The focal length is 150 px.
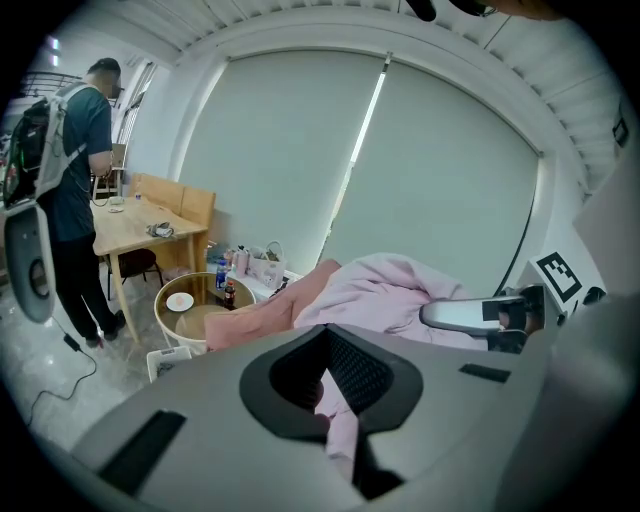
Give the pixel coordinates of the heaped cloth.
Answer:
[385, 291]

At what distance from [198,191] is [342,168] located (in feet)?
3.859

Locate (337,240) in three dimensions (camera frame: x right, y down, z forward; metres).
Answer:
(0.112, -0.096, 1.083)

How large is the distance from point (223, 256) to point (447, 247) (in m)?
1.803

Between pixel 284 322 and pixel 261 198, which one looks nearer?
pixel 284 322

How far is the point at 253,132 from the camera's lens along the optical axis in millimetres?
1005

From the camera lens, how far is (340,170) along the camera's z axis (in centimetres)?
102.1

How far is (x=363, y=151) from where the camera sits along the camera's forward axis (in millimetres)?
897

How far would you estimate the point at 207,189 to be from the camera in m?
1.193

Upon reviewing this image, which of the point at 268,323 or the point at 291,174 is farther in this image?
the point at 291,174

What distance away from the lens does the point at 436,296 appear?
130 millimetres

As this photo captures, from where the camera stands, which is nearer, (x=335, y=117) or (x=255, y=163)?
(x=335, y=117)

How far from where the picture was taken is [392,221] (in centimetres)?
97.8

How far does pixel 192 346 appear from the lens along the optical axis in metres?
0.626

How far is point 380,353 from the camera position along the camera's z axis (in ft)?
0.216

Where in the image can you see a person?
(70, 181)

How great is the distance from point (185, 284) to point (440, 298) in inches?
50.97

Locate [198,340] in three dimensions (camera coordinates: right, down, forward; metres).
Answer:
(-0.564, 0.397, 0.520)

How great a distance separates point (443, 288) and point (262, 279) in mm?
1226
